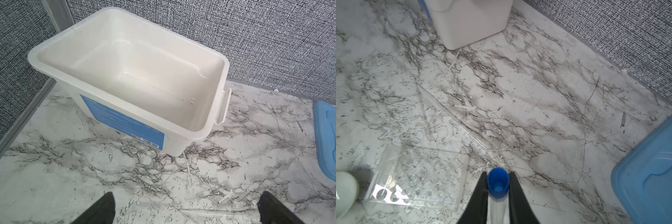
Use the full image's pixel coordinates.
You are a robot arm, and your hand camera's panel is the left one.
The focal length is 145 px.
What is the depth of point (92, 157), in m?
0.339
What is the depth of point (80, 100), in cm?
31.1
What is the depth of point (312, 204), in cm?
39.5
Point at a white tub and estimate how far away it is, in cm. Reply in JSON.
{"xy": [174, 145], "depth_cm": 30.9}
